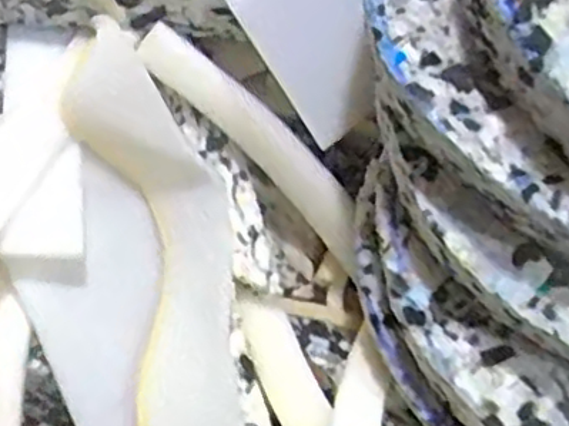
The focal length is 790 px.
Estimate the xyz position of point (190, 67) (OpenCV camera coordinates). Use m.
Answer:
(-0.060, -0.092, 0.495)

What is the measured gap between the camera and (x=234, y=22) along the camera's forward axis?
0.51m

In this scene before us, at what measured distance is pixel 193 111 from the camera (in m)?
0.51

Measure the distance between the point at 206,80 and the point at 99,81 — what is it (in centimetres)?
6.9

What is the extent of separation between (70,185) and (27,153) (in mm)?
36

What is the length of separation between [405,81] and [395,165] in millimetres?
57

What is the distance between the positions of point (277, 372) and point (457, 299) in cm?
11.9

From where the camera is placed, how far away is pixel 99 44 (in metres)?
0.49

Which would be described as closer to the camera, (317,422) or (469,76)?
(469,76)

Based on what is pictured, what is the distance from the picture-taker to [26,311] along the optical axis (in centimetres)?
46.7

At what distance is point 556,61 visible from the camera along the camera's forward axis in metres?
0.33

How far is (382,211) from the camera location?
450mm

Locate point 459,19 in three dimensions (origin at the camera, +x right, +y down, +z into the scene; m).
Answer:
(0.079, -0.089, 0.373)

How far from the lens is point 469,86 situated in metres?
0.37

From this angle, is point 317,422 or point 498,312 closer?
point 498,312

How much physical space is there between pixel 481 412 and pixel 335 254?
0.483 feet

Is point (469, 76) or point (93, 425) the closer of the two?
point (469, 76)

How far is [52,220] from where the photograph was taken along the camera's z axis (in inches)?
18.68

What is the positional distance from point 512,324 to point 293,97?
0.614 feet

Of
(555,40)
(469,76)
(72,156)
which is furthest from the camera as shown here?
(72,156)

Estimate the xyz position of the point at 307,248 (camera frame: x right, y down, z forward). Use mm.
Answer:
(14, 24, 533)

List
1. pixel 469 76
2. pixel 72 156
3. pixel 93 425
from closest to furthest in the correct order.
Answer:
pixel 469 76 < pixel 93 425 < pixel 72 156

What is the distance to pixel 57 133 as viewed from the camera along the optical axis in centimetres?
48.5
